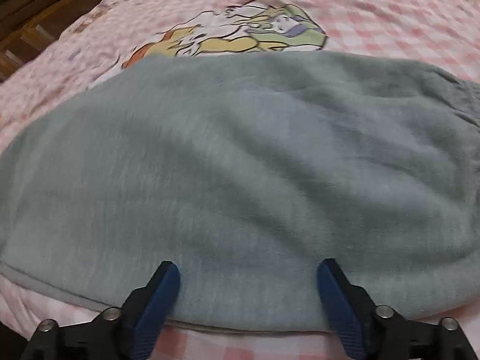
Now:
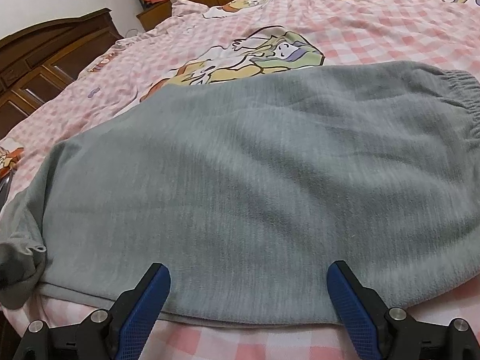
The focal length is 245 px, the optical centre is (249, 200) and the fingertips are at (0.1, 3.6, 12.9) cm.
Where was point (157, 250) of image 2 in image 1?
[139, 247]
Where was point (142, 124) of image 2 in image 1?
[123, 99]
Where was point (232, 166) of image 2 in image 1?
[223, 160]
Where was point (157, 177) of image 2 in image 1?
[139, 165]
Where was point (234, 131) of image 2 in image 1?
[226, 118]
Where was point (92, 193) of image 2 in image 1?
[68, 176]
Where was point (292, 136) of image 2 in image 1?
[291, 130]
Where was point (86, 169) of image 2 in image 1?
[62, 147]
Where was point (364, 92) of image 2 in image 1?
[372, 87]
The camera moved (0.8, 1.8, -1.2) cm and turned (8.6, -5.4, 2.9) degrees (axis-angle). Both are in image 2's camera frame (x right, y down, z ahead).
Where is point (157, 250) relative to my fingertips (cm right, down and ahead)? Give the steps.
Match in image 1: (139, 247)
Lens distortion: large, but it has little effect on this depth
With the camera's turn undone = (139, 247) rotated by (-8.6, 5.4, -2.9) degrees = (165, 289)
Shift in y = 289 - 250 = 39 px
Pixels from centre = 289 - 200 = 89 px
Depth = (focal length × move down - pixels from centre × move ahead) / shift = (245 × 1.8 - 89 × (-1.2)) / 39 = (441 - (-106.8)) / 39 = 547.8 / 39 = 14.0 cm
Right of the camera ≈ -5.7 cm
Down from the camera ≈ 3.1 cm
Offset = (right, down, depth) - fingertips = (-5.7, 3.1, 14.0) - (0.1, 3.6, 12.9) = (-5.8, -0.5, 1.1) cm
Between the fingers? no
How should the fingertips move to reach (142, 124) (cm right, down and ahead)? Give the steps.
Match in image 1: (123, 99)
Lens distortion: too large to triangulate
Depth by eye ≈ 19.7 cm
Right of the camera ≈ -9.6 cm
Down from the camera ≈ -6.8 cm
Offset = (right, down, depth) - fingertips = (-9.6, -6.8, 19.7) - (0.1, 3.6, 12.9) = (-9.7, -10.4, 6.8) cm
Between the fingers? no
